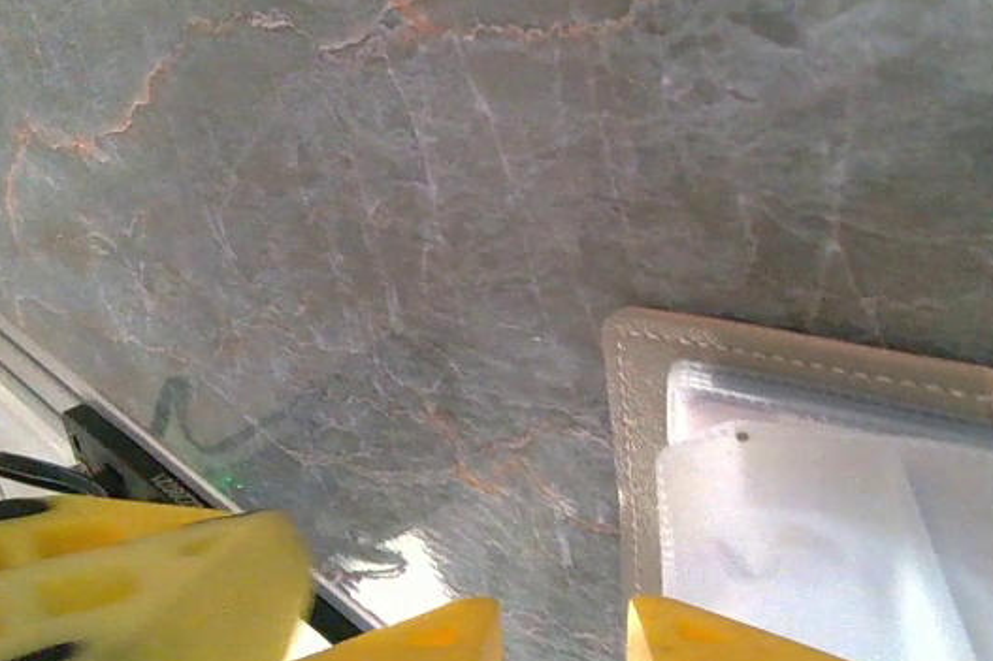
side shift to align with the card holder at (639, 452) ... Right: 1.4 cm.
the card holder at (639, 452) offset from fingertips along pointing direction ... 4.9 cm.
